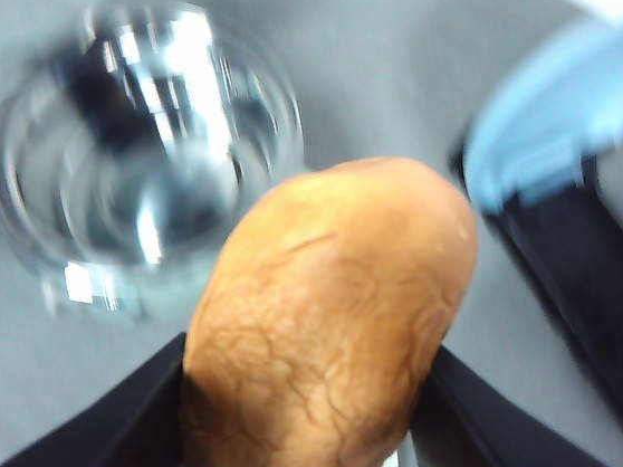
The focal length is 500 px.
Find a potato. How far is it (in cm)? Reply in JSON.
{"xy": [329, 316], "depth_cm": 8.1}
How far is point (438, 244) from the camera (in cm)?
8.8
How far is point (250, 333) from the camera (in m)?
0.084
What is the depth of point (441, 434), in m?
0.082
